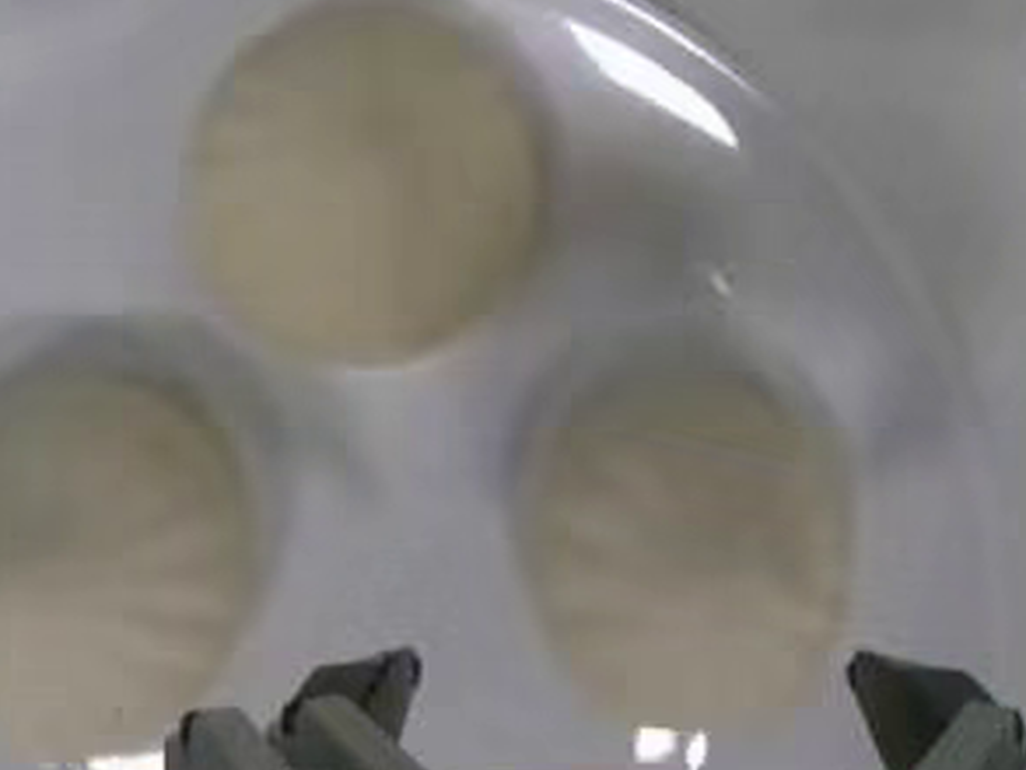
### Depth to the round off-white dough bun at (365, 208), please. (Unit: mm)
276 millimeters.

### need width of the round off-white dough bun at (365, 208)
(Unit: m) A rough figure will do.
0.09 meters.

